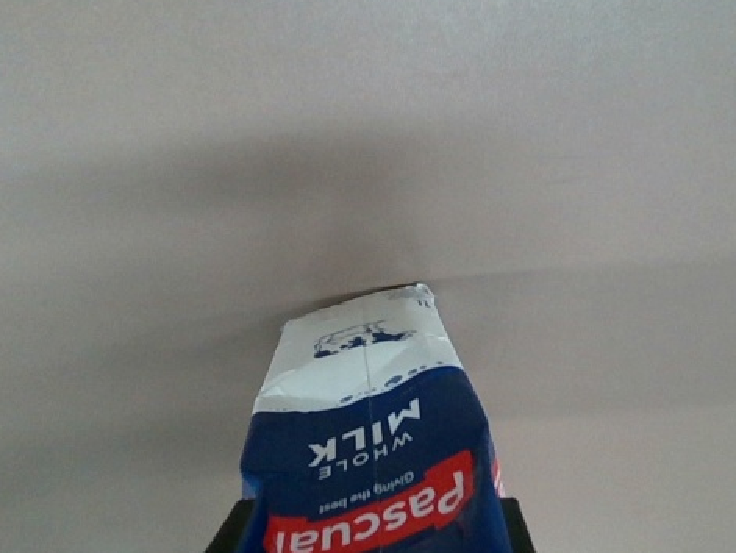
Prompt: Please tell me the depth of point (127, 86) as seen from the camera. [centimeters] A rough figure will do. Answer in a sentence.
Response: The camera is 27 centimetres from point (127, 86).

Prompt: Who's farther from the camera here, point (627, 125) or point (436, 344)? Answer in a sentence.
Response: I'd go with point (627, 125).

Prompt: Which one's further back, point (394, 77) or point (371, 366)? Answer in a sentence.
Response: Point (394, 77) is further.

